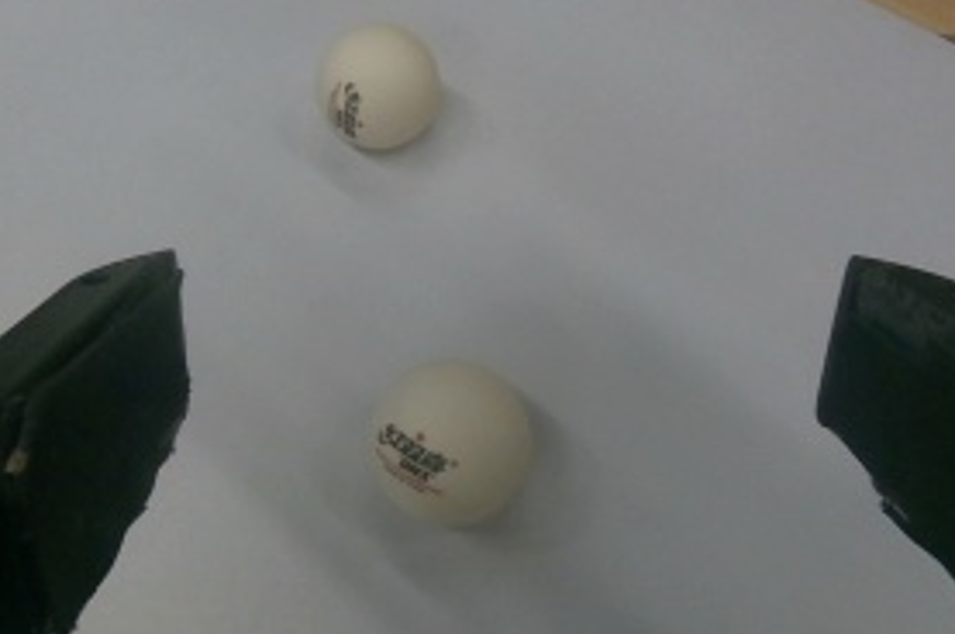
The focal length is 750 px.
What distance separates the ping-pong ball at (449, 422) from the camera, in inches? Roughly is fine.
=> It's roughly 7 inches from the lens.
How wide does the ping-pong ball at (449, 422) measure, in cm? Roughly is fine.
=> About 4 centimeters across.
